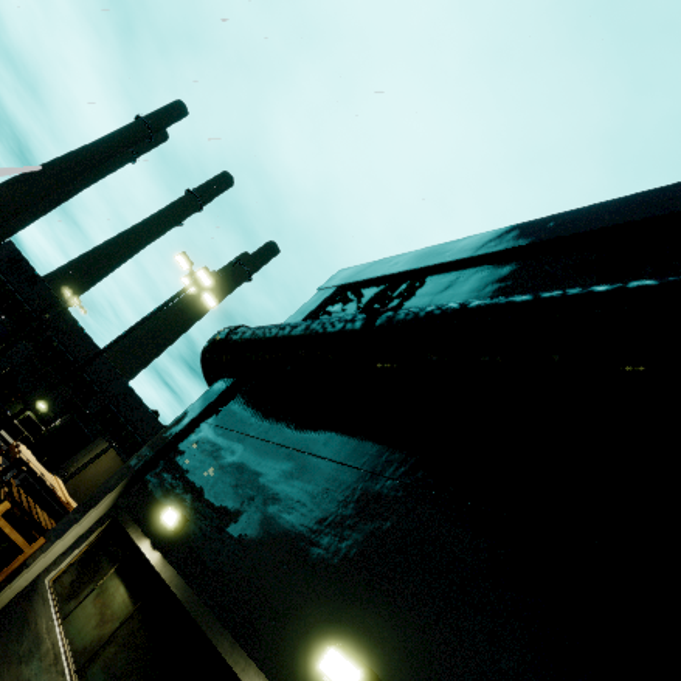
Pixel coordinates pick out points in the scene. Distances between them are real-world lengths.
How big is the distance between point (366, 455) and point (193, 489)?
11.6 feet

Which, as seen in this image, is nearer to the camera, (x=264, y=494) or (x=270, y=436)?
(x=264, y=494)

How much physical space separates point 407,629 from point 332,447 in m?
3.10

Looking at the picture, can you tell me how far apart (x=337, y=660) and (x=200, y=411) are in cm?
747

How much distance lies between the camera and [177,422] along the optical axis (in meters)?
11.1

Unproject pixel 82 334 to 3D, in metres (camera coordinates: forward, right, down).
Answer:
(45.05, -24.68, -0.54)

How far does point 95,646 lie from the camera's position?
6.42m

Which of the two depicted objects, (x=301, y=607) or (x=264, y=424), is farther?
(x=264, y=424)

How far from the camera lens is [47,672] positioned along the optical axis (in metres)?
6.26

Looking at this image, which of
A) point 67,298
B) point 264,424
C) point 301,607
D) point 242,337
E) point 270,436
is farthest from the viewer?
point 67,298

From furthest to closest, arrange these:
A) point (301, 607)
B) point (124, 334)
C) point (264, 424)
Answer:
point (124, 334), point (264, 424), point (301, 607)

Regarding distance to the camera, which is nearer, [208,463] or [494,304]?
[494,304]

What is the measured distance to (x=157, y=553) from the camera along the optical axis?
728 cm

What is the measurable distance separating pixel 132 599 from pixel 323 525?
10.7 ft

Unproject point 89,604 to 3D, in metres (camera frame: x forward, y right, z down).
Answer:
(7.34, -3.84, 4.01)

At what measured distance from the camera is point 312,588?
5.15 metres

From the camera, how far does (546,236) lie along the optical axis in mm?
8631

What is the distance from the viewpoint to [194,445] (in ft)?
32.6

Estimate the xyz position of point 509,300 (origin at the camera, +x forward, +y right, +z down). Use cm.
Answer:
(524, 169, -41)

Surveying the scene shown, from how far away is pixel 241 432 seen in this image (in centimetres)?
930

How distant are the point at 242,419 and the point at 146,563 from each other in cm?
312

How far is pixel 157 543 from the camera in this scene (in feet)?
24.6

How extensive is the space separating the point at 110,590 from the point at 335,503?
4071 millimetres
